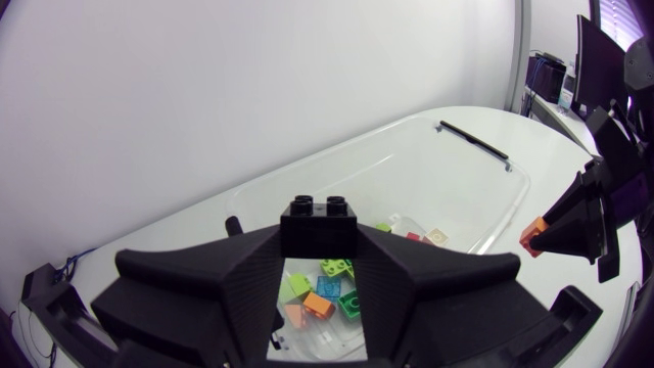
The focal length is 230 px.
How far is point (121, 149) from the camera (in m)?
0.340
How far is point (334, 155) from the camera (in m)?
0.256
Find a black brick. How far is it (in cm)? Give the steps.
Position in the image: (319, 221)
Endpoints: (280, 227), (357, 227)
Size in pixels = 357 - 280 = 77 px
Physical size ≈ 3.3 cm
Depth = focal length × physical size / size in pixels = 230 × 3.3 / 77 = 9.9 cm
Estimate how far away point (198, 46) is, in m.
0.340
